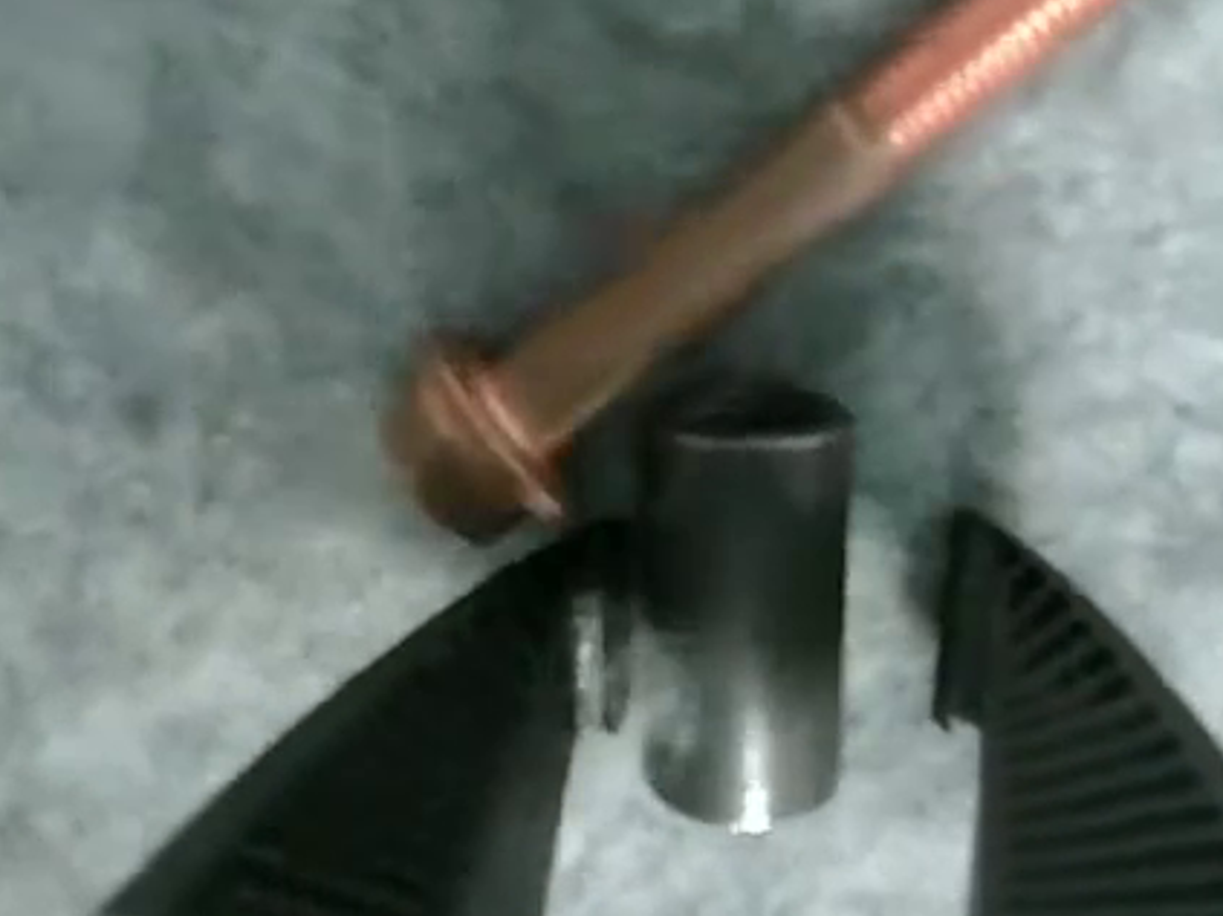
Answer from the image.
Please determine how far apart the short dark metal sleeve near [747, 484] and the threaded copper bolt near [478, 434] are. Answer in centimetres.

2.1 centimetres

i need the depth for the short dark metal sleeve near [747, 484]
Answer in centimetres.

10.1 centimetres

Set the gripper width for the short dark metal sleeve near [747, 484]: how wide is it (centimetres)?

1.6 centimetres

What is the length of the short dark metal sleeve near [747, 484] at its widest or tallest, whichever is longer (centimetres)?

3.6 centimetres

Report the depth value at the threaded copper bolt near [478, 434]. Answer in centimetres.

10.1 centimetres

